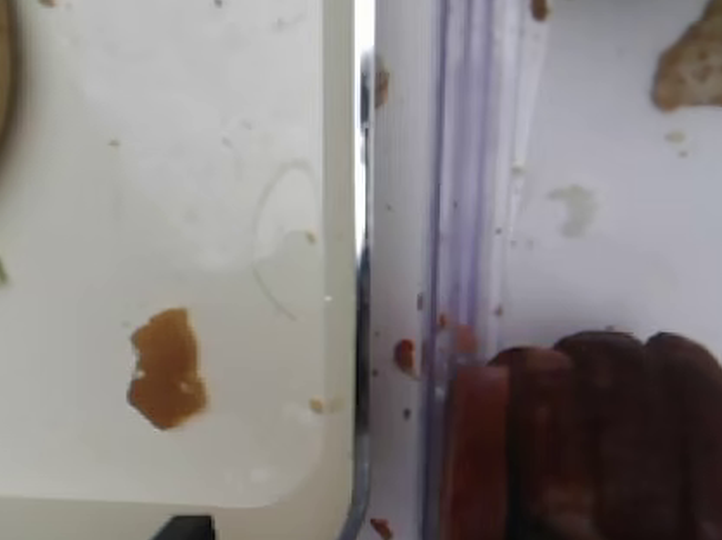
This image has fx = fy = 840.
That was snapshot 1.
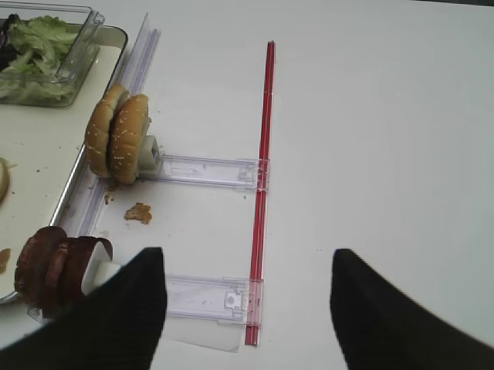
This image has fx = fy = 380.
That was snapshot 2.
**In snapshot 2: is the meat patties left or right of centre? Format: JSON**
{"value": "left"}

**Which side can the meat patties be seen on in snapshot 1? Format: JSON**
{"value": "right"}

